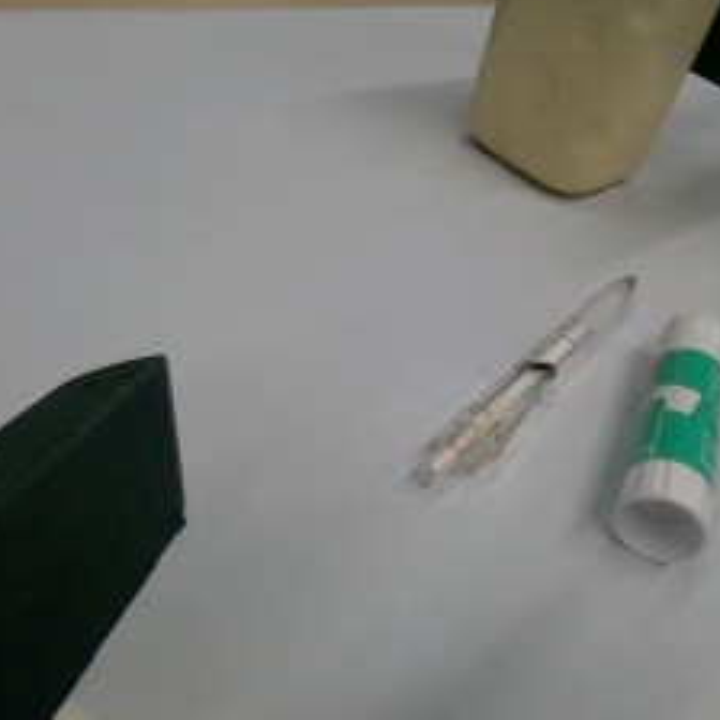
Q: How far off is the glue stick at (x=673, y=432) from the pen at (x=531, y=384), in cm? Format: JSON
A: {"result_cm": 4.7}
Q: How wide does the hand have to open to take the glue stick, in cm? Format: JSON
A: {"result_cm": 2.4}
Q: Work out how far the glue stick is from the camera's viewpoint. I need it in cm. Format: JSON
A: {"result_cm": 20.5}
